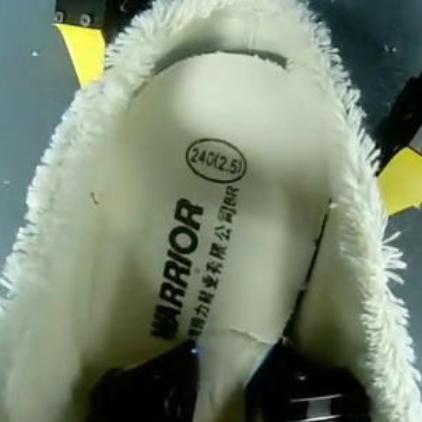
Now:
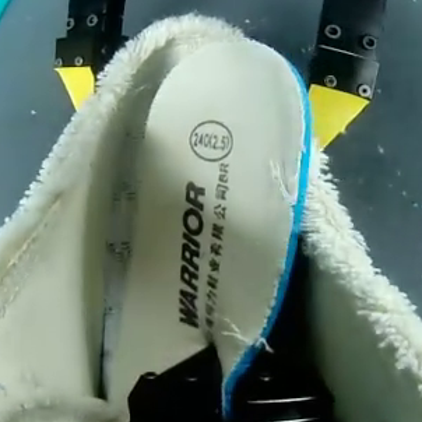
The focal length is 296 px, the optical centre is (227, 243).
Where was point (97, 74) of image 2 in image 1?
[107, 45]
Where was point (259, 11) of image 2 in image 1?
out of view
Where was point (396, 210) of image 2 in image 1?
out of view
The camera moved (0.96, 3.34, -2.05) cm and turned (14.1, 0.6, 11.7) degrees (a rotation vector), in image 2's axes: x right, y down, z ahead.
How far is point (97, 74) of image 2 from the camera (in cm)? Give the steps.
In image 1: (107, 45)
Lens distortion: too large to triangulate
Estimated depth ≈ 8.9 cm
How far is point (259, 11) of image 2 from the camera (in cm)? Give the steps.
In image 1: out of view, so can't triangulate
Estimated depth ≈ 12.3 cm
